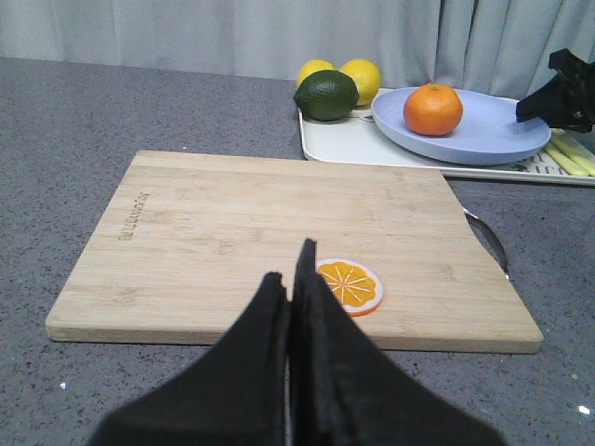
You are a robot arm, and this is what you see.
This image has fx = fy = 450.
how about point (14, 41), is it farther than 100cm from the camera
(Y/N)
N

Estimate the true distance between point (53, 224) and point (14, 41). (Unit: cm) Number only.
49.9

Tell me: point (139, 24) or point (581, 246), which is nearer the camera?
point (581, 246)

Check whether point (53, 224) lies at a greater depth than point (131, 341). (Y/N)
Y

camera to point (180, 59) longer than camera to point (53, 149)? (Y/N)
Y

